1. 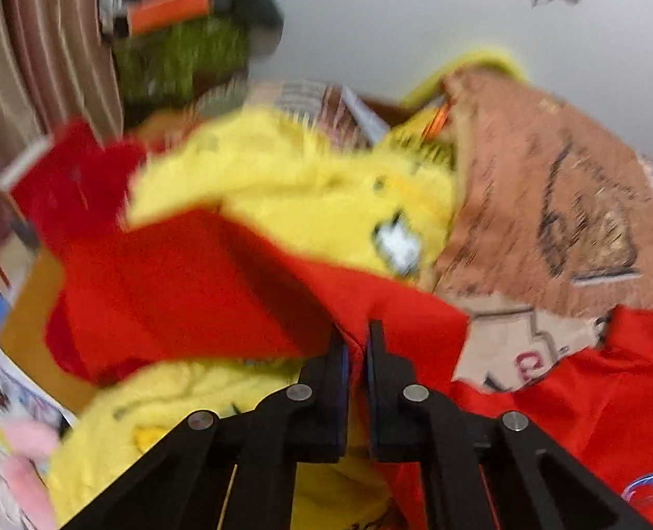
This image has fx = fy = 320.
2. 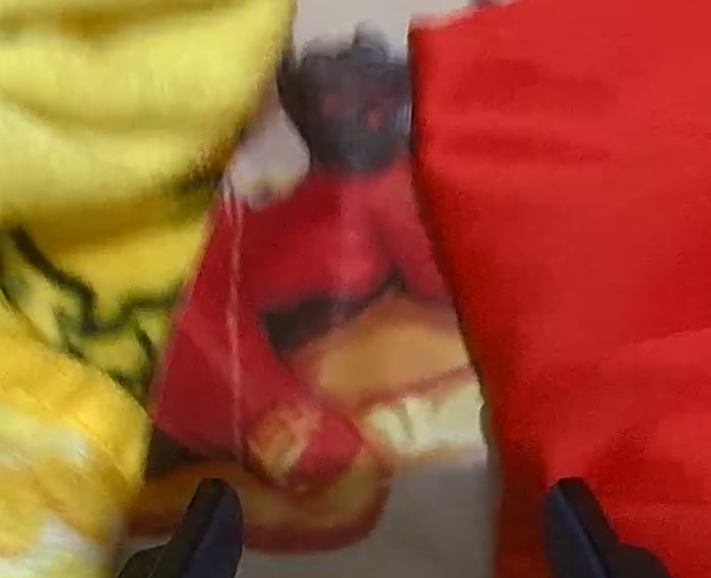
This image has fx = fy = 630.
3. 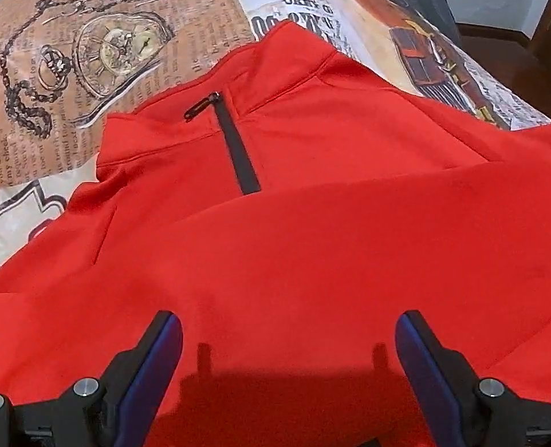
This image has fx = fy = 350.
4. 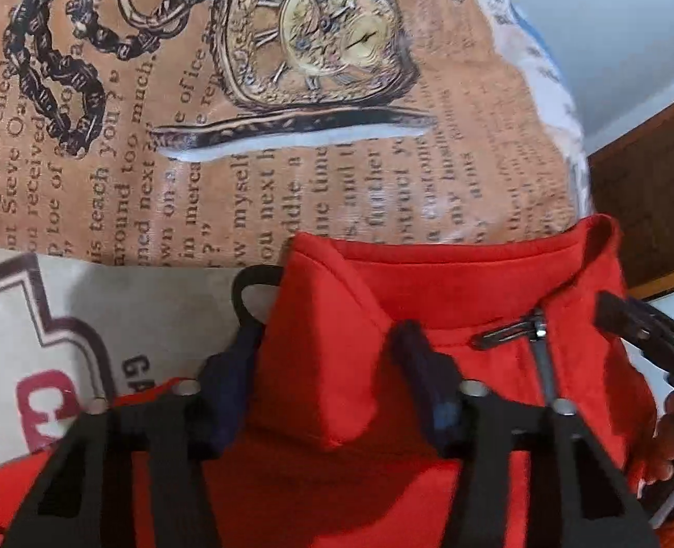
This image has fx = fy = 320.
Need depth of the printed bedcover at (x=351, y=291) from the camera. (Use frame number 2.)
Close to 7 inches.

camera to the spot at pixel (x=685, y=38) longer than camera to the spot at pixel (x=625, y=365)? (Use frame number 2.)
Yes.

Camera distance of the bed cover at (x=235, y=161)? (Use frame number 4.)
Maybe 4 inches.

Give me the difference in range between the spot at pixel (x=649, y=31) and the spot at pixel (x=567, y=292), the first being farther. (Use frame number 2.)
Close to 2 inches.

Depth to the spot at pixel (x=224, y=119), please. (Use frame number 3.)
Looks like 10 inches.

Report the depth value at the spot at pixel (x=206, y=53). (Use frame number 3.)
12 inches.

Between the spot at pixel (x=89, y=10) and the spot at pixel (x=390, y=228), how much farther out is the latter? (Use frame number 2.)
Approximately 2 inches.

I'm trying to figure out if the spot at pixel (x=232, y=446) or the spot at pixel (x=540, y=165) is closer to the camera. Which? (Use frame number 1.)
The spot at pixel (x=232, y=446).

